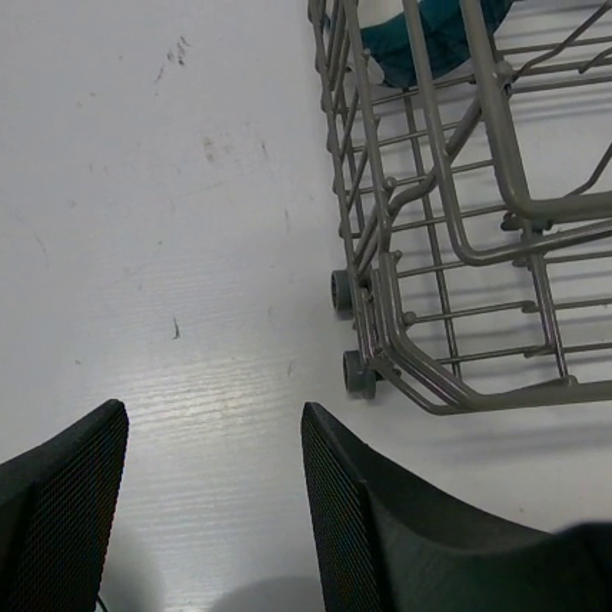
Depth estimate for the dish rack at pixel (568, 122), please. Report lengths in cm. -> around 38.4 centimetres
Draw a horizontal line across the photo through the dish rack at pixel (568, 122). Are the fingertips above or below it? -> below
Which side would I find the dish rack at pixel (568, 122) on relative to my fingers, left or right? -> right
